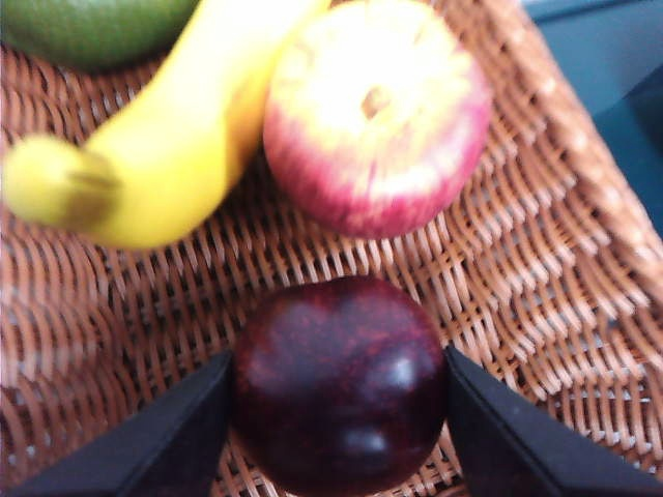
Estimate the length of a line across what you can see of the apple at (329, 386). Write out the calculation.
Real size ~ 5.1 cm
Edge pixels: (232, 386), (445, 386)
Size in the image = 445 - 232 = 213 px
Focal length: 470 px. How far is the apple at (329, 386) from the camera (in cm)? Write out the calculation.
Depth = focal length * real size / size in the image = 470 * 5.1 / 213 = 11.3 cm
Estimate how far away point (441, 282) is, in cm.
18.5
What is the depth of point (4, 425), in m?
0.12
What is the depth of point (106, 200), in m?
0.10
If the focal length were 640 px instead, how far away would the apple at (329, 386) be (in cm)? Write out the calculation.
Depth = focal length * real size / size in the image = 640 * 5.1 / 213 = 15.3 cm
